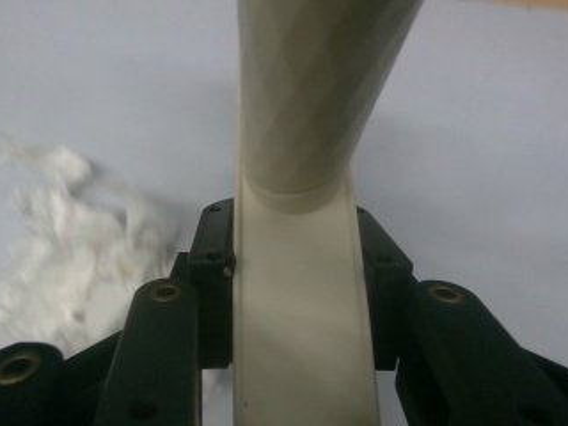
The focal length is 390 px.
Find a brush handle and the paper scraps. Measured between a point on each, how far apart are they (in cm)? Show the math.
Brush handle: pixel (304, 293), depth ~ 7.7 cm
Paper scraps: pixel (82, 247), depth ~ 19.8 cm
Offset across the image ~ 9.5 cm
Depth offset = 19.8 - 7.7 = 12.1 cm
Distance = sqrt(offset across the image**2 + depth offset**2) = sqrt(9.5**2 + 12.1**2) = 15.4 cm
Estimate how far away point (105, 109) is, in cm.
23.8
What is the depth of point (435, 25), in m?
0.24
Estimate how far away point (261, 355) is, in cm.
7.1
